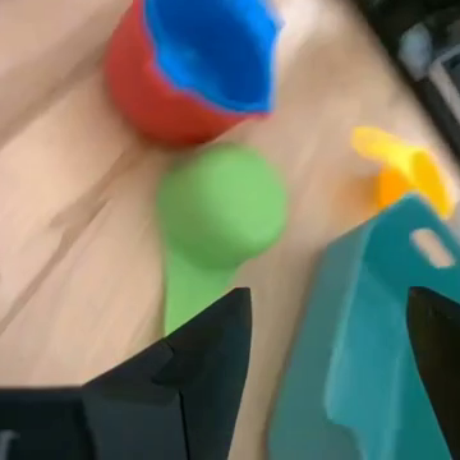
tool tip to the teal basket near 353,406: 20.4 cm
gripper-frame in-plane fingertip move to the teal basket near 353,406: 3.4 cm to the right, 15.6 cm down
